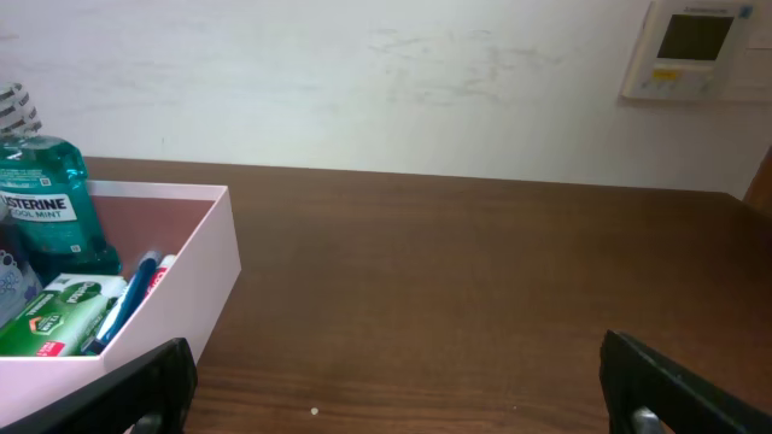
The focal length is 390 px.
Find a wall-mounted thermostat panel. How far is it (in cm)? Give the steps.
Location: (688, 48)
Edges: (636, 50), (744, 50)
Size in the image = 744 − 636 = 108 px
True size ≈ 13.8 cm
Distance from the camera = focal length × true size ÷ size in the image = 390 × 13.8 ÷ 108 = 49.8 cm
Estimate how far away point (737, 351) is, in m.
0.332
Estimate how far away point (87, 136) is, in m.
0.609
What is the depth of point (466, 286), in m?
0.388
